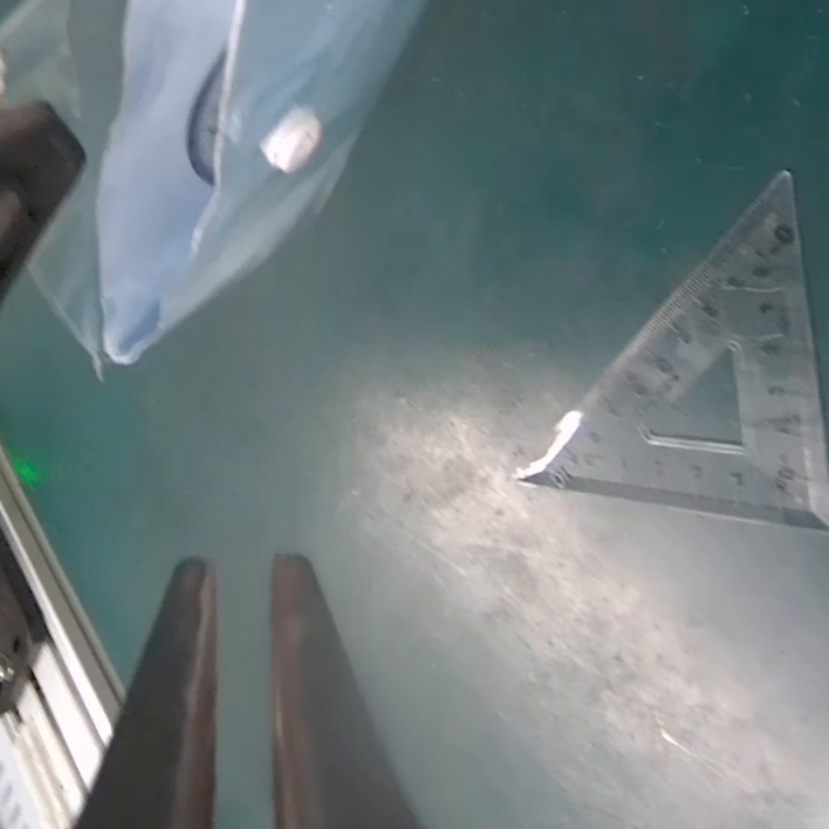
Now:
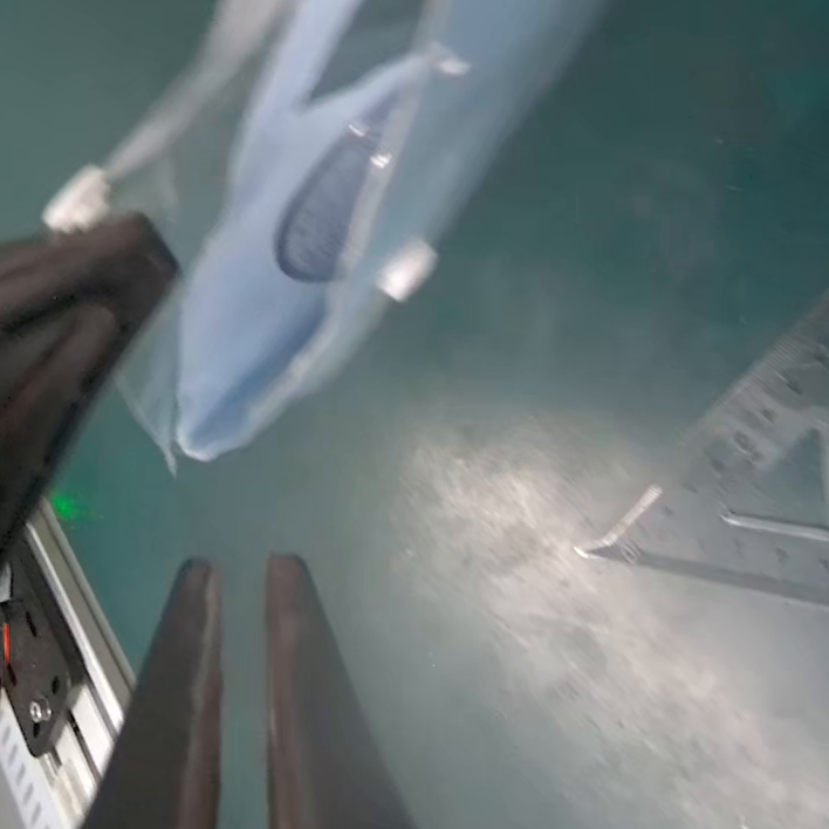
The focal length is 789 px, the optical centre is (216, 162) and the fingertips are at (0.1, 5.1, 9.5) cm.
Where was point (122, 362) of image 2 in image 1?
[34, 250]
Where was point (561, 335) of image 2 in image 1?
[495, 273]
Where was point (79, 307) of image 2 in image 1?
out of view
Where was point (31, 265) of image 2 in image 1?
out of view
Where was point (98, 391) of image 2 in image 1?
[12, 279]
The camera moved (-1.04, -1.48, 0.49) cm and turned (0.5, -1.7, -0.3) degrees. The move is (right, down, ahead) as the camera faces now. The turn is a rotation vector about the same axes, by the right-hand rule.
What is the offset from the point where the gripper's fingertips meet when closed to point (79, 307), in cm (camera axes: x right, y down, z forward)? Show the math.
In image 1: out of view, so can't triangulate
Estimated depth ~ 13.9 cm
Right of the camera ~ -2.4 cm
Down from the camera ~ 2.4 cm
Offset = (right, down, depth) - fingertips = (-2.4, 2.4, 13.9) - (0.1, 5.1, 9.5) = (-2.5, -2.7, 4.4) cm
If I closed now, would that point be between the fingertips? no
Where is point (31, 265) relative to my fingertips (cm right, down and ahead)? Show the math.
In image 1: out of view, so can't triangulate
Estimated depth ~ 12.9 cm
Right of the camera = (x - centre x) * depth / focal length = (31 - 216) * 12.9 / 789 = -3.0 cm
Down from the camera = (y - centre y) * depth / focal length = (265 - 162) * 12.9 / 789 = 1.7 cm
Offset = (right, down, depth) - fingertips = (-3.0, 1.7, 12.9) - (0.1, 5.1, 9.5) = (-3.1, -3.4, 3.4) cm
If I closed now, would that point be between the fingertips? no
